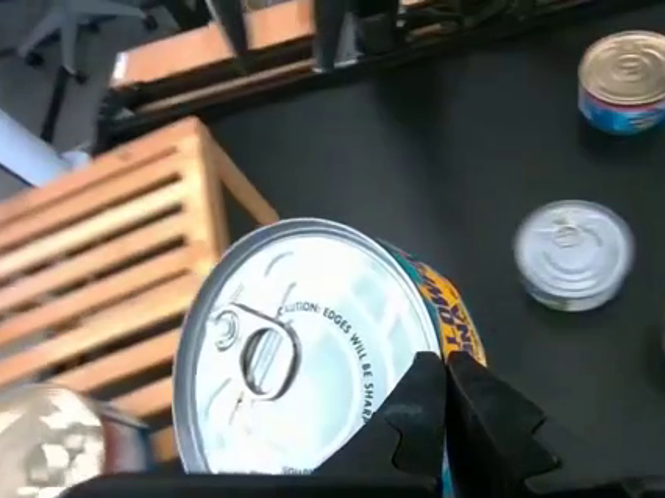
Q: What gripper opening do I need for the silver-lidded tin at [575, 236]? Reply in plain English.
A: The true width of the silver-lidded tin at [575, 236] is 0.086 m.
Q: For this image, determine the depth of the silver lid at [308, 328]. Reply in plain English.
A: In this image, the depth of the silver lid at [308, 328] is roughly 0.126 m.
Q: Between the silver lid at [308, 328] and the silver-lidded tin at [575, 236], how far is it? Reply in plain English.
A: As the crow flies, the silver-lidded tin at [575, 236] to the silver lid at [308, 328] is 0.319 m.
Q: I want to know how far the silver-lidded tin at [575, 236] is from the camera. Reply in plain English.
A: The range from the camera to the silver-lidded tin at [575, 236] is 0.397 m.
